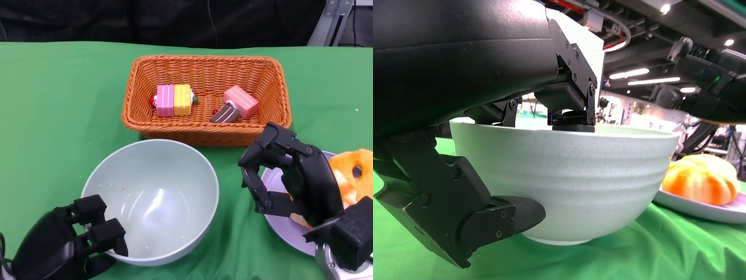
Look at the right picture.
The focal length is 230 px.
Between pixel column 470, row 51 and the bowl at column 571, row 186, the distance is 7.0 centimeters.
Of the two, pixel column 590, row 49 and the bowl at column 571, row 186, the one nearest the camera is the bowl at column 571, row 186.
Pixel column 394, row 271 sits 13.5 centimeters from the camera.
The depth of pixel column 427, row 258 is 14.9 centimeters.
Pixel column 394, row 271 and pixel column 670, row 174 sit about 34.9 centimeters from each other.
The front-to-back separation from pixel column 470, row 51 back to pixel column 588, row 49 is 238.3 centimeters.
Between pixel column 476, row 208 and pixel column 670, row 174, the nearer to the camera turns out to be pixel column 476, row 208.
